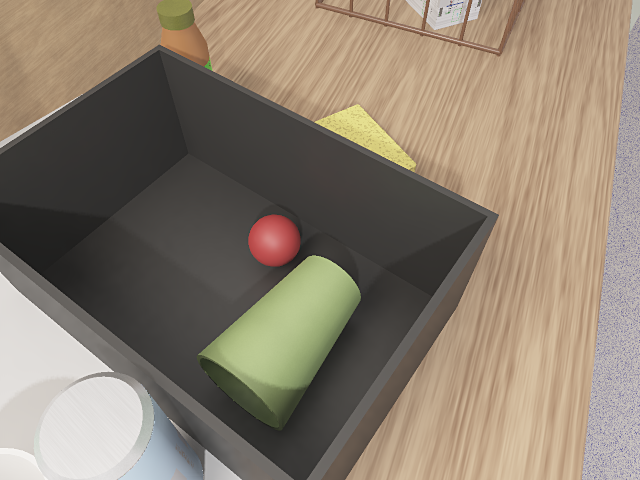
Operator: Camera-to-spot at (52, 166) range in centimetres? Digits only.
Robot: 39.0
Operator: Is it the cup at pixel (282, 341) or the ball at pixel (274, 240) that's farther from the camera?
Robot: ball
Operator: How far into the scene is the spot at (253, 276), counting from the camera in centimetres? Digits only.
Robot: 43.2
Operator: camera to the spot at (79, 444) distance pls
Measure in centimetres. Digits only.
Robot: 22.8
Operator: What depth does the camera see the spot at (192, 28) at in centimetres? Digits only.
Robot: 45.4
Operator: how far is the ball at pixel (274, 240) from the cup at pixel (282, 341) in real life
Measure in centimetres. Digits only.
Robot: 10.3
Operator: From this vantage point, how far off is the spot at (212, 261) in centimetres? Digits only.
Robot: 44.0
